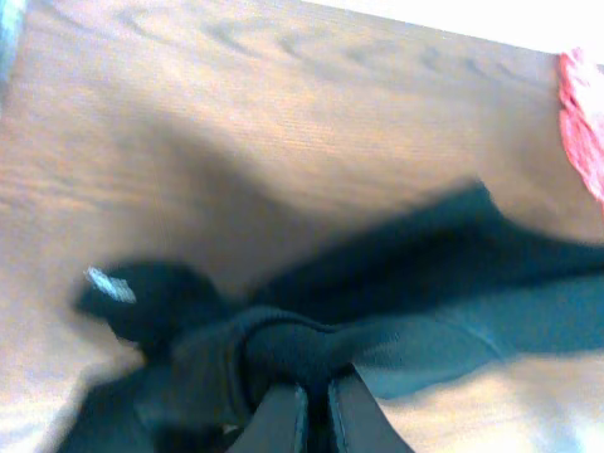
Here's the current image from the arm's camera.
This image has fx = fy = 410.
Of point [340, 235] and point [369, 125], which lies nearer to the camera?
point [340, 235]
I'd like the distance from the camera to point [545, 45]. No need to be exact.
768 mm
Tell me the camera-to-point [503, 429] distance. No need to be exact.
458 mm
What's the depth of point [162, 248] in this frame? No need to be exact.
410 mm
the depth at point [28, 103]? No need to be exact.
417 mm
